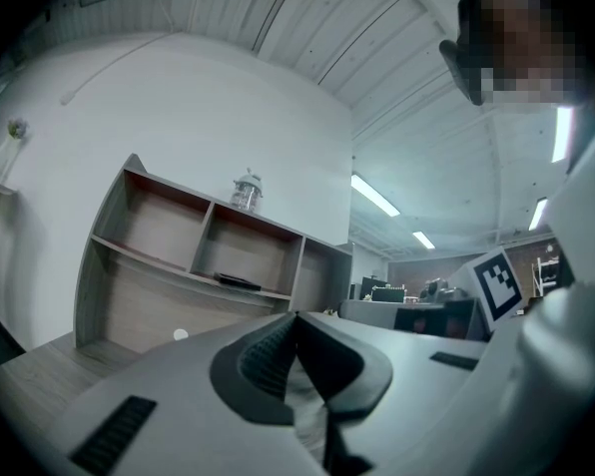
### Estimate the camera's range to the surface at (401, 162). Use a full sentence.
The surface at (401, 162) appears at a camera distance of 1.705 m.

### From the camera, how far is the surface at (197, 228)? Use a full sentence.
From the lens, the surface at (197, 228) is about 0.452 m away.

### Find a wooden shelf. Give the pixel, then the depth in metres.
(173, 271), 0.302 m

